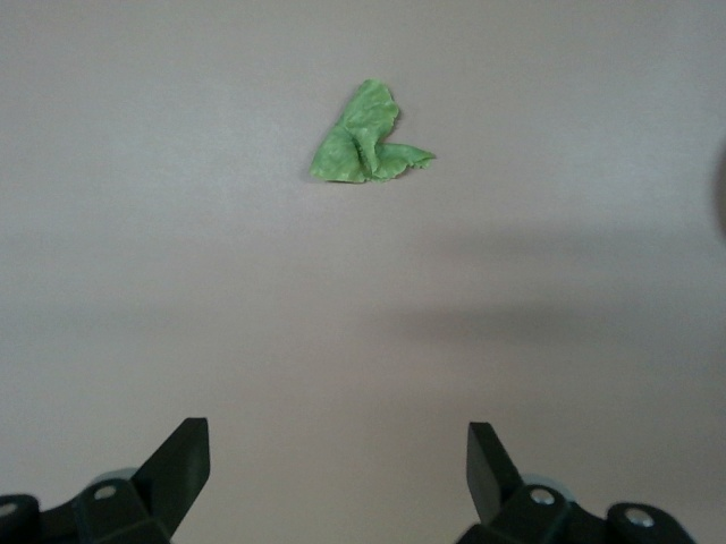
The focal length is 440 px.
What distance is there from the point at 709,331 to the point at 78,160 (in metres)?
0.719

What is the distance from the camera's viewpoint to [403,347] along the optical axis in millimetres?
499

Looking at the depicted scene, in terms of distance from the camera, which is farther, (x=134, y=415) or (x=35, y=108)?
(x=134, y=415)

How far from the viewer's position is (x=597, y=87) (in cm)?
44.3

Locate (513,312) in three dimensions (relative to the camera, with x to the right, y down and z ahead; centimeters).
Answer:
(16.2, 3.9, 48.6)

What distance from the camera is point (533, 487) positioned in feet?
0.356

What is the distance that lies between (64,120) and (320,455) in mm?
473

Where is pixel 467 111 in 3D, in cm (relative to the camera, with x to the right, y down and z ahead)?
(10.5, -17.1, 45.3)

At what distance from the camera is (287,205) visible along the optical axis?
1.565 feet

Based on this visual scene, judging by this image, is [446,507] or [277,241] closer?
[277,241]

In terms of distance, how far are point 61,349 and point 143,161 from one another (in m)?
0.247

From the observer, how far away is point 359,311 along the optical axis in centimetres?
49.4

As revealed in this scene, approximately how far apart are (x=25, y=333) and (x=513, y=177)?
586 millimetres

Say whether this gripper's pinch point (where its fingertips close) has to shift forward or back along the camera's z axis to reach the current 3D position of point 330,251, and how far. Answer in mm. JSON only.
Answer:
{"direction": "forward", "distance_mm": 319}

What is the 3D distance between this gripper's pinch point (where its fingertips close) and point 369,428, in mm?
372

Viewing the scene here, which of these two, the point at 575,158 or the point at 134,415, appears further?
the point at 134,415

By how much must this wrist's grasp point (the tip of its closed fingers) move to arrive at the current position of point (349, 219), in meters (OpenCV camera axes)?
(-0.008, -0.125, 0.313)

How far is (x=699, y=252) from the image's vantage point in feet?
1.533

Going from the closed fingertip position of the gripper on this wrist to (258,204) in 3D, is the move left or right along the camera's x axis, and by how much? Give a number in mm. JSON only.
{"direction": "left", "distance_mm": 108}

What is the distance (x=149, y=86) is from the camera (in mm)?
461

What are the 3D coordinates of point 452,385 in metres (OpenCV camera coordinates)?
(0.098, 0.125, 0.504)

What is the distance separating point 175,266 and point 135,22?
257mm

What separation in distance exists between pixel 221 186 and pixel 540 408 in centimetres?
43.7

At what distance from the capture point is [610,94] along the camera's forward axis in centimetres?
44.4

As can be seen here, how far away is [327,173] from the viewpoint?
0.448 m
